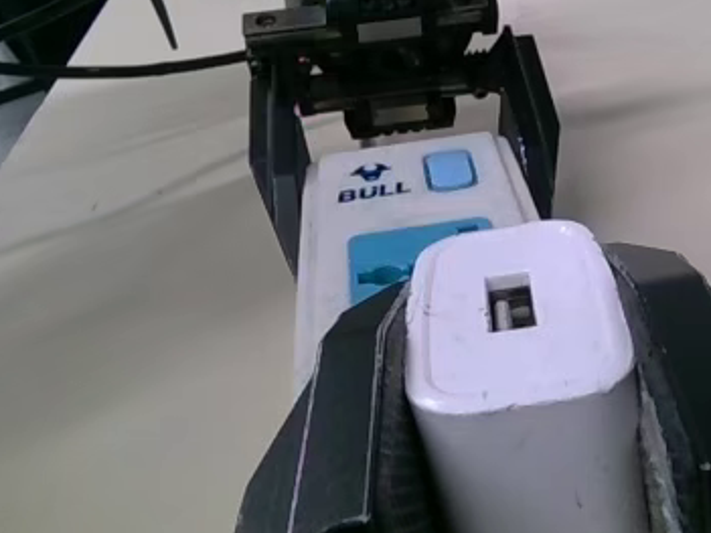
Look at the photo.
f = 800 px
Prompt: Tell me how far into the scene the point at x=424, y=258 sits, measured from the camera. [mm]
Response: It's 92 mm away.

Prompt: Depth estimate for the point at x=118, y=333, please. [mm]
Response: Around 243 mm.

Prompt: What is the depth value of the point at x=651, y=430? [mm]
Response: It's roughly 68 mm from the lens.

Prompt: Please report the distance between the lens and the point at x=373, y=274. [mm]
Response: I'd say 173 mm.

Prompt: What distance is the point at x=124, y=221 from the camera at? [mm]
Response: Somewhere near 307 mm.

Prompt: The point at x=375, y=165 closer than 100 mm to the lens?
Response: No

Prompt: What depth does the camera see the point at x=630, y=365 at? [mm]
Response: Somewhere near 70 mm.

